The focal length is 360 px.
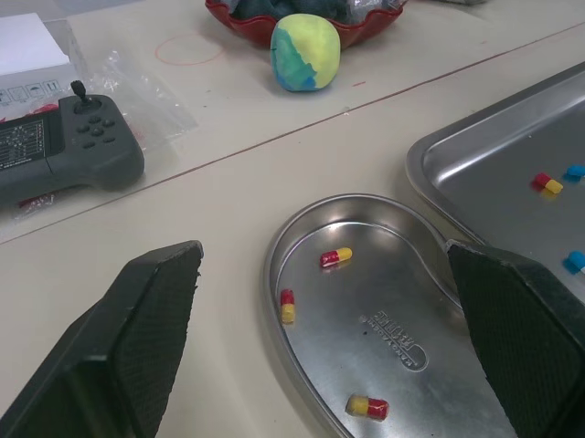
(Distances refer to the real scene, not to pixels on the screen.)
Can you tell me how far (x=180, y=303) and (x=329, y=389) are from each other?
0.117 metres

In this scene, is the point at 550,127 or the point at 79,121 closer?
the point at 79,121

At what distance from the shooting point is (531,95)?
0.307m

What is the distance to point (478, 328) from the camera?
85 mm

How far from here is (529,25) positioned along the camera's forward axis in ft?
1.466

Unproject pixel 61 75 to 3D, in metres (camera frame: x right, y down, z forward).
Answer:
(-0.190, -0.122, 0.289)

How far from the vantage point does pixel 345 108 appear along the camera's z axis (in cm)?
33.3

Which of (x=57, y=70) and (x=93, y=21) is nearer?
(x=57, y=70)

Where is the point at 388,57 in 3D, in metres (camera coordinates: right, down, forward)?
(0.106, -0.187, 0.399)

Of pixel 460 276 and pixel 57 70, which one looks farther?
pixel 57 70

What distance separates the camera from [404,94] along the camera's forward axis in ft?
1.136

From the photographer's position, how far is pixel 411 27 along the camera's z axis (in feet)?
1.478

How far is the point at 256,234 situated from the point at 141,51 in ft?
1.069

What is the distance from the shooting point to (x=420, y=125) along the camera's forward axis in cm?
31.2

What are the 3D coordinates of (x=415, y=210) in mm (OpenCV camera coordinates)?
(83, -9, 247)

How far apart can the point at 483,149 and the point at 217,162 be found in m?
0.215

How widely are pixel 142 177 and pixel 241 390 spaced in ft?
0.596

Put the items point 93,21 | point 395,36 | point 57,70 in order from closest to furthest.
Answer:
point 57,70 < point 395,36 < point 93,21

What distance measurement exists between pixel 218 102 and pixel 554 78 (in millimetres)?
311

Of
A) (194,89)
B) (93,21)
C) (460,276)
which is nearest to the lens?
(460,276)

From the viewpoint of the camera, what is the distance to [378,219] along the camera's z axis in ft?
0.772

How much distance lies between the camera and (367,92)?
350mm

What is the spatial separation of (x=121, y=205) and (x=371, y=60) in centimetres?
30.0
